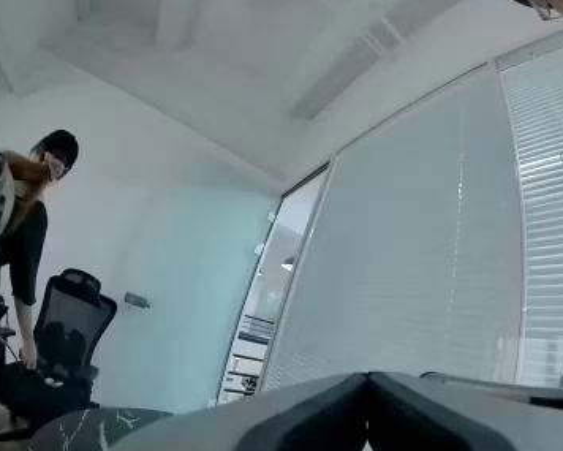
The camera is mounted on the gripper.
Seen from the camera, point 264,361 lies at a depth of 1.23 m.
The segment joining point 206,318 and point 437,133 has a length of 2.12 m.
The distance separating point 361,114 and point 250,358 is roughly 2.42 m.
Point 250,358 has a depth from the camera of 2.29 m.
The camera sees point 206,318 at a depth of 2.04 m.
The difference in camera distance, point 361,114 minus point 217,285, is -0.51 m.
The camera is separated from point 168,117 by 2.33 m.
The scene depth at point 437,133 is 0.84 m.
